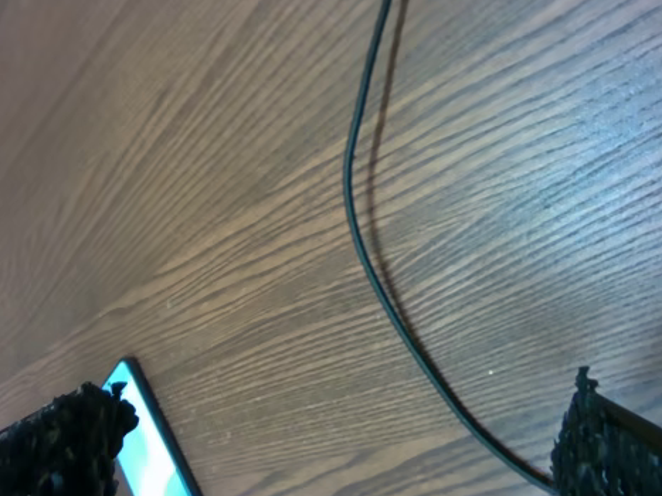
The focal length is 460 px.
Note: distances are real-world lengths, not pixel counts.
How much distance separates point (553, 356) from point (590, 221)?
0.061 metres

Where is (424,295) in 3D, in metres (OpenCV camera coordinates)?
(0.048, 0.024, 0.233)

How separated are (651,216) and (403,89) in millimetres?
127

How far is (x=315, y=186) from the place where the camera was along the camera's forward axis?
27.0cm

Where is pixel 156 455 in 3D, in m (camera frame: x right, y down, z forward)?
(-0.135, 0.162, 0.362)

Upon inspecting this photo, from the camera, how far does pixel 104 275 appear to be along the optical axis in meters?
0.409

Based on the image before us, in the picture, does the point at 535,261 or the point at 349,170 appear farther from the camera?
the point at 349,170

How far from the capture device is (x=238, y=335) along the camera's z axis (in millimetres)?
313

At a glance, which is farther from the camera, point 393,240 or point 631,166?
point 393,240

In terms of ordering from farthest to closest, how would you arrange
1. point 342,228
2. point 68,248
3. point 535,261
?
1. point 68,248
2. point 342,228
3. point 535,261

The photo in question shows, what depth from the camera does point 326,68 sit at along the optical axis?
261 mm

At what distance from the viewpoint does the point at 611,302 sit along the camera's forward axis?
0.185 m

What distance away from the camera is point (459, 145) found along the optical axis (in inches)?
8.59

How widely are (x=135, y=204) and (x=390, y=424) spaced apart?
0.264 metres

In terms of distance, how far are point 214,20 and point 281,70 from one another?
7.5cm

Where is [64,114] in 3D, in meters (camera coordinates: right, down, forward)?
(-0.252, -0.127, 0.439)

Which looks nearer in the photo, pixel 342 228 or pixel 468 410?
pixel 468 410

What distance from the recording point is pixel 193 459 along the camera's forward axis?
34.8cm

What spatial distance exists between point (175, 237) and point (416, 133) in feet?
0.671

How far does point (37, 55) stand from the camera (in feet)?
1.529

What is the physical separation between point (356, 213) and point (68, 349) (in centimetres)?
35.4

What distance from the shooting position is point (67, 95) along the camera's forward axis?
43.3 cm

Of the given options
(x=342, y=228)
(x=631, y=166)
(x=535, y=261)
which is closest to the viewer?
(x=631, y=166)
